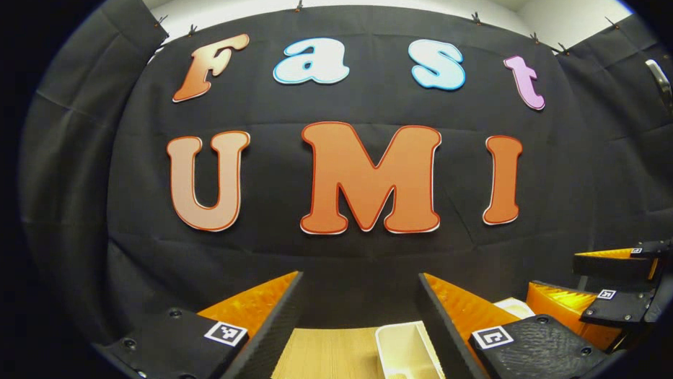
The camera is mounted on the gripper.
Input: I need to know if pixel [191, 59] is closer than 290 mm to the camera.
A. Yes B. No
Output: B. No
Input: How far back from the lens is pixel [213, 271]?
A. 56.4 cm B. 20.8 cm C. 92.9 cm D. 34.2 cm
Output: A. 56.4 cm
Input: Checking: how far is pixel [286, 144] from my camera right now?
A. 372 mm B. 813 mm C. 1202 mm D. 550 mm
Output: D. 550 mm
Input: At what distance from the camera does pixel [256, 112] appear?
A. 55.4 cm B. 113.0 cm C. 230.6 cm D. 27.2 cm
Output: A. 55.4 cm
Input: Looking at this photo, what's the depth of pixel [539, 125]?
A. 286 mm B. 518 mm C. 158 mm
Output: B. 518 mm
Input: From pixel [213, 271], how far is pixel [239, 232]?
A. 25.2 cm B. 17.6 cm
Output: B. 17.6 cm
